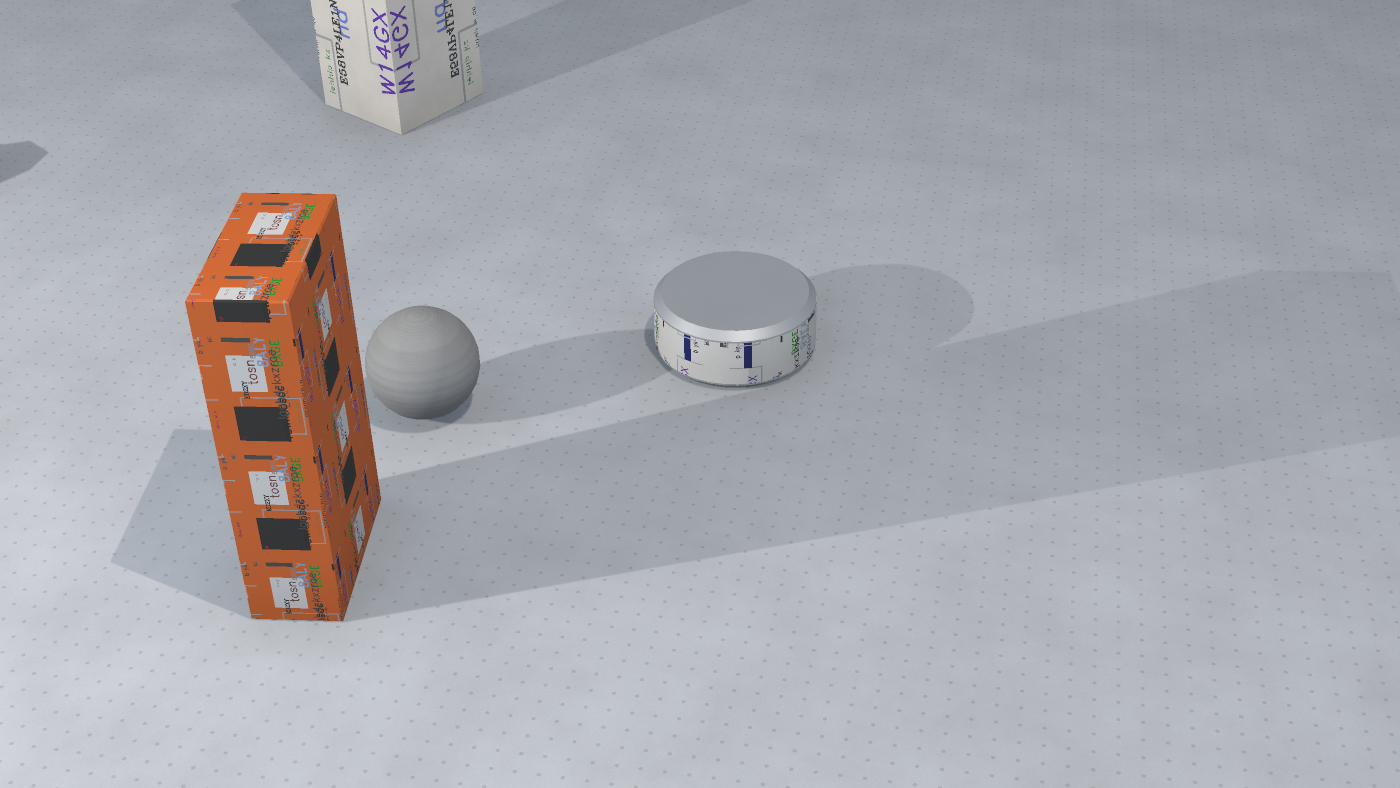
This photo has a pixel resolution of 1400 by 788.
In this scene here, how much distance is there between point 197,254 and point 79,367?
11.9 centimetres

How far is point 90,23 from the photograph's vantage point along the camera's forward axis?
1324mm

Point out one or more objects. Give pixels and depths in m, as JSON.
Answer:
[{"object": "ball", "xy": [422, 362], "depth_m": 0.891}]

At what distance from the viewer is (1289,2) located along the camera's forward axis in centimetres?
132.3

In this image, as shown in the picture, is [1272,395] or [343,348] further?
[1272,395]

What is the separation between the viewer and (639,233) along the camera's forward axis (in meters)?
1.073

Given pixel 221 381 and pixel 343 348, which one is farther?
pixel 343 348

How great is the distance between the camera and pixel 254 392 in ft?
2.416

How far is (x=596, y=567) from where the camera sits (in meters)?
0.834

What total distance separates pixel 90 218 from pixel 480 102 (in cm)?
26.2

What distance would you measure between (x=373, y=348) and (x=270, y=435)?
15.8 cm

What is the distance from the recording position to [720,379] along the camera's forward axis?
940mm

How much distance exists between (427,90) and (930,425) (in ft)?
1.453

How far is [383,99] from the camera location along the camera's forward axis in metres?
1.170

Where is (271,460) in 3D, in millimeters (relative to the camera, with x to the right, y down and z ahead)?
(-176, 27, 756)

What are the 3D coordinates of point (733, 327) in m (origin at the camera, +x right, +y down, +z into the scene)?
(0.017, -0.033, 0.929)

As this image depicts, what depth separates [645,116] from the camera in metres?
1.193

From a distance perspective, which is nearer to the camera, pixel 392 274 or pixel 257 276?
pixel 257 276
